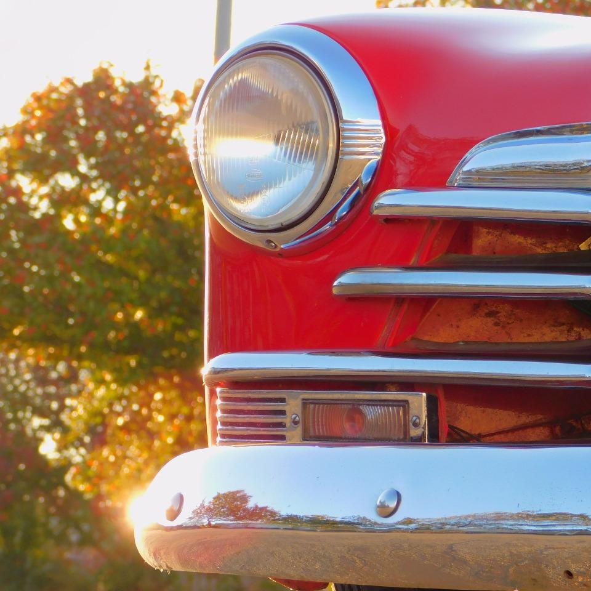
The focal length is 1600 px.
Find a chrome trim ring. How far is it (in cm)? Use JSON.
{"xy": [349, 125], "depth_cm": 155.4}
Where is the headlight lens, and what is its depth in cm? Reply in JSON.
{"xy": [267, 140], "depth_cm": 157.3}
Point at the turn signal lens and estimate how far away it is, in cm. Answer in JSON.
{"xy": [354, 421], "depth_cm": 157.2}
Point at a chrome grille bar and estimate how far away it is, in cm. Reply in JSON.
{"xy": [404, 370], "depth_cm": 151.0}
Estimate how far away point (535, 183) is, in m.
1.508
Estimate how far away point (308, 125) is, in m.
1.560
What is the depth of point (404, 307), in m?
1.577
